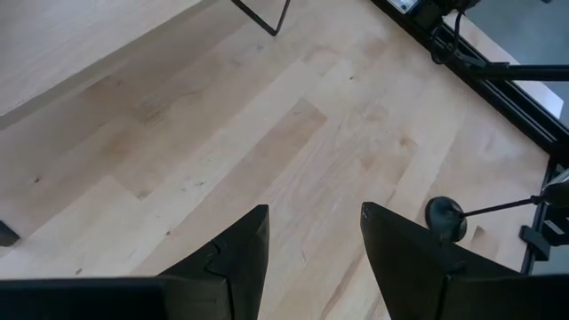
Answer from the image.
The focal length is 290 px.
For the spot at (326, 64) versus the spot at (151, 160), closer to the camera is the spot at (151, 160).
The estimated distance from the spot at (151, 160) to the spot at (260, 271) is 283 mm.
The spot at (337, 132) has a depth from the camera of 420 mm.
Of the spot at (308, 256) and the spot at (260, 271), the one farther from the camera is the spot at (308, 256).
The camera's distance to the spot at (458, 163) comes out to 477 mm.
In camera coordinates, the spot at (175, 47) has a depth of 386 mm.
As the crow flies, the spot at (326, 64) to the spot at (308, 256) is 296 mm.
